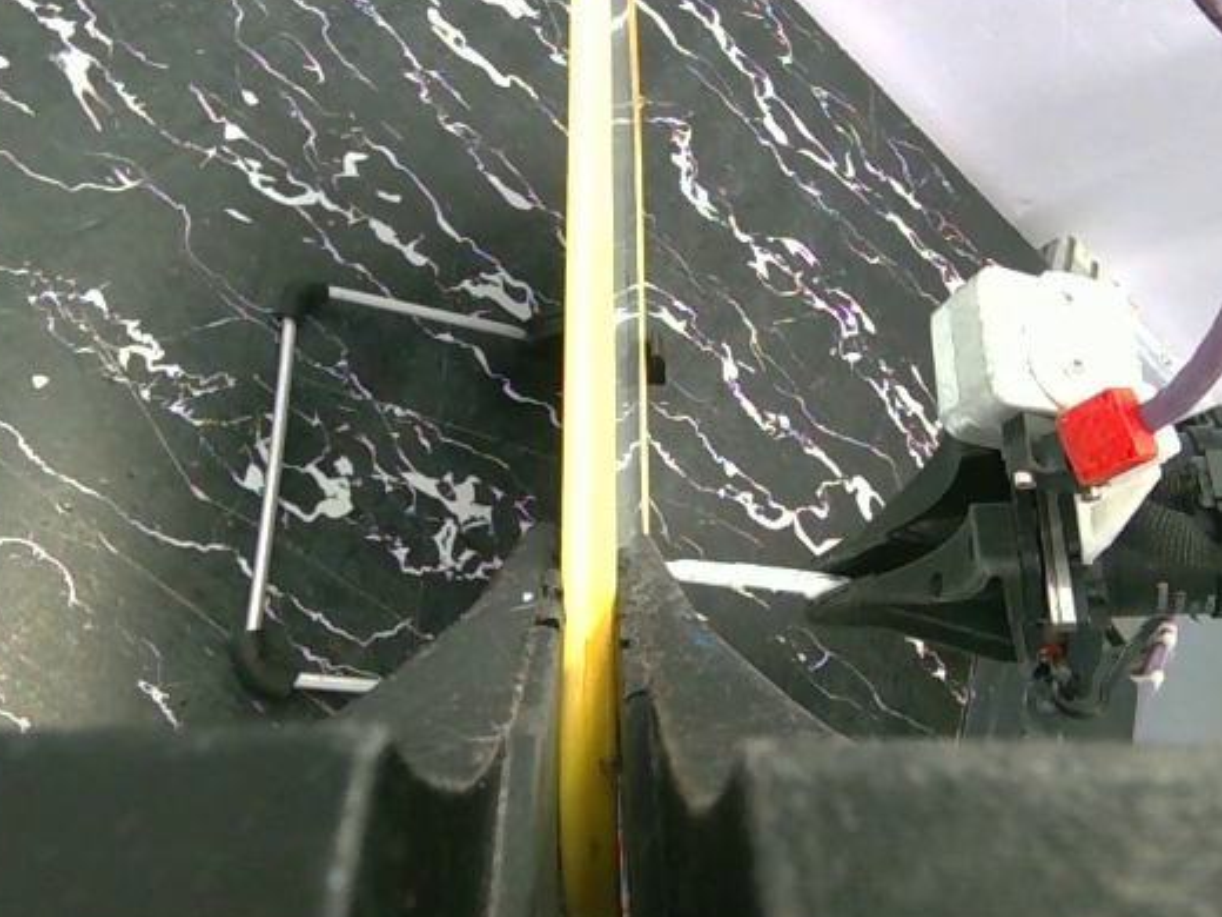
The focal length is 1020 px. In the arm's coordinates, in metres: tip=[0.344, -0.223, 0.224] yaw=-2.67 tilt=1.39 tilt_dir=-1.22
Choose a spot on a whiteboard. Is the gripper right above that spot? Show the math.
Whiteboard: at (595, 208)
Spot straight below the gripper: (196, 758)
Error right in the picture ~ -0.017 m (as if seen from straight overhead; perspective puts the point's pixel right of the landing spot)
Error up in the picture ~ 0.038 m
Picture right, in the arm's axes = (cos(yaw), sin(yaw)) = (cos(-2.67), sin(-2.67)) = (-0.891, -0.454)
Picture up, in the arm's axes = (-sin(yaw), cos(yaw)) = (0.454, -0.891)
Move = error right * picture right + error up * picture up = -0.017 * (-0.891, -0.454) + 0.038 * (0.454, -0.891) = (0.032, -0.026) m
New position = tip + move = (0.344, -0.223) + (0.032, -0.026) = (0.376, -0.249) m
Length of the move = sqrt(0.032**2 + (-0.026)**2) = 0.041 m
Lined up (within 0.02 m)? 0.041 >= 0.02, so no
